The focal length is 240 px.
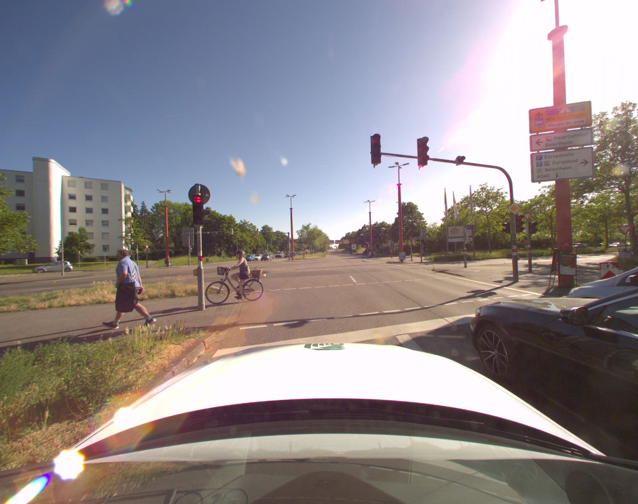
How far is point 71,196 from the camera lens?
183 feet

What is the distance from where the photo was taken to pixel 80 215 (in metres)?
53.8

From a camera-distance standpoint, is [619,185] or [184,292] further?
[619,185]

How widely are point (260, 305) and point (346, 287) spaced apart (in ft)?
14.5

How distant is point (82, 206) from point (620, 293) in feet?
249

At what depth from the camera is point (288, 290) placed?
1003 centimetres

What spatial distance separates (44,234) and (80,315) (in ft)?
205

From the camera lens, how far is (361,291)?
9.62 metres

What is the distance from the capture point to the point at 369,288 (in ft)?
33.5

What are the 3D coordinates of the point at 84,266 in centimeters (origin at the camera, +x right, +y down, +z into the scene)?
(-4161, 254, 4382)

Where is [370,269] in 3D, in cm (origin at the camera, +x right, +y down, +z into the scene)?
(432, 141, 2022)

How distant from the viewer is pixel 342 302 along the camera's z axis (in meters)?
7.58

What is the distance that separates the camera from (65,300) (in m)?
8.41

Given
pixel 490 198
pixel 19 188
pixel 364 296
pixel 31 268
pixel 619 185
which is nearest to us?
pixel 364 296

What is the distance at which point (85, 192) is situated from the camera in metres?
54.3

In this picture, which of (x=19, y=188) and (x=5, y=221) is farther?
(x=19, y=188)

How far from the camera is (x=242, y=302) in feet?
26.0

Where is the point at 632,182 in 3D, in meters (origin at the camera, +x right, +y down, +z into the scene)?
(29.87, -6.50, 22.88)

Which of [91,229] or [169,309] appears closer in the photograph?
[169,309]

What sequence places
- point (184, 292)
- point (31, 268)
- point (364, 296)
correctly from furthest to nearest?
point (31, 268) → point (184, 292) → point (364, 296)

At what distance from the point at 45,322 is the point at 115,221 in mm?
65254

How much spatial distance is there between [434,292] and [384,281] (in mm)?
3742

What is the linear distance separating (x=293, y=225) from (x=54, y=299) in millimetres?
40589
